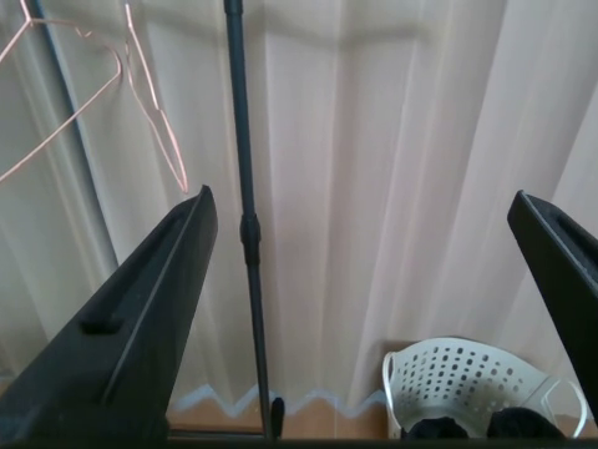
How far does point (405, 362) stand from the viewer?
1080 millimetres

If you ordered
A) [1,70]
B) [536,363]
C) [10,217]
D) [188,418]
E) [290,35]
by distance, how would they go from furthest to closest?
[188,418]
[536,363]
[10,217]
[1,70]
[290,35]

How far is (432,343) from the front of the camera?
1.11m

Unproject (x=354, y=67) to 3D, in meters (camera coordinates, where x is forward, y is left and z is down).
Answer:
(0.727, -0.103, -0.283)

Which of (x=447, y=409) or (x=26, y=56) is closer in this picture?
(x=26, y=56)

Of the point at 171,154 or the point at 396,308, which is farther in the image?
the point at 396,308

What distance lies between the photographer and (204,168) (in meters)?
0.84

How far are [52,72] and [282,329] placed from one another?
0.74 metres

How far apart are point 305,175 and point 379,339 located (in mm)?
548

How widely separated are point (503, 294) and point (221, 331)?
0.74 meters

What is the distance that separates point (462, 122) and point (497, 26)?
0.17 meters

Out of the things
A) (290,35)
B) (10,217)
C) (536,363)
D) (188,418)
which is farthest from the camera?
(188,418)

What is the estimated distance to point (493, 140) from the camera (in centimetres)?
75.2

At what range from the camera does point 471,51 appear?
67.1 centimetres

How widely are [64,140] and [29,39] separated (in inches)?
6.96

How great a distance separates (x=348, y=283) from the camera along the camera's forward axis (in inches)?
40.22

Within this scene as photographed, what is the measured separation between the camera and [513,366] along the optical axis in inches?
41.70

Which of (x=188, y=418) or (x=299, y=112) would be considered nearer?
(x=299, y=112)

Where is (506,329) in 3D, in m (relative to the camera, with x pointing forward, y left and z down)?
(1.043, -0.562, 0.284)

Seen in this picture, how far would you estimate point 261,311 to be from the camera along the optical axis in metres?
0.77

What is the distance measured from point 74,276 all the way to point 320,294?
0.63 meters

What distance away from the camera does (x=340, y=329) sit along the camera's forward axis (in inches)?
44.32

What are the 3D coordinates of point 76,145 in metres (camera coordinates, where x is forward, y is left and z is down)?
(0.818, 0.424, -0.153)
